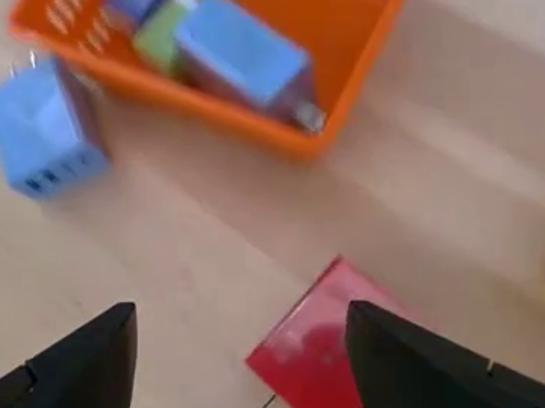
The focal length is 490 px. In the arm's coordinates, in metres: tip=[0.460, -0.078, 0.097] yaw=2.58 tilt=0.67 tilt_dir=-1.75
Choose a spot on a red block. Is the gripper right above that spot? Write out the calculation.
Red block: pixel (327, 355)
Spot straight below the gripper: (290, 343)
Offset right in the image ≈ 0.013 m
Offset up in the image ≈ -0.005 m
Image right, in the arm's axes = (cos(yaw), sin(yaw)) = (cos(2.58), sin(2.58)) = (-0.846, 0.533)
Image up, in the arm's axes = (-sin(yaw), cos(yaw)) = (-0.533, -0.846)
Move = offset right × image right + offset up × image up = 0.013 × (-0.846, 0.533) + (-0.005) × (-0.533, -0.846) = (-0.008, 0.011) m
Goal = tip + move = (0.460, -0.078) + (-0.008, 0.011) = (0.452, -0.067) m
Length of the move = √((-0.008)² + 0.011²) = 0.014 m
Lined up (within 0.02 m)? 0.014 < 0.02, so yes
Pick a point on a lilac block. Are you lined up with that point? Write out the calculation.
Lilac block: pixel (46, 123)
Spot straight below the gripper: (290, 343)
Offset right in the image ≈ -0.111 m
Offset up in the image ≈ 0.103 m
Image right, in the arm's axes = (cos(yaw), sin(yaw)) = (cos(2.58), sin(2.58)) = (-0.846, 0.533)
Image up, in the arm's axes = (-sin(yaw), cos(yaw)) = (-0.533, -0.846)
Move = offset right × image right + offset up × image up = -0.111 × (-0.846, 0.533) + 0.103 × (-0.533, -0.846) = (0.039, -0.146) m
Goal = tip + move = (0.460, -0.078) + (0.039, -0.146) = (0.499, -0.224) m
Length of the move = √(0.039² + (-0.146)²) = 0.151 m
Lined up (within 0.02 m)? 0.151 ≥ 0.02, so no
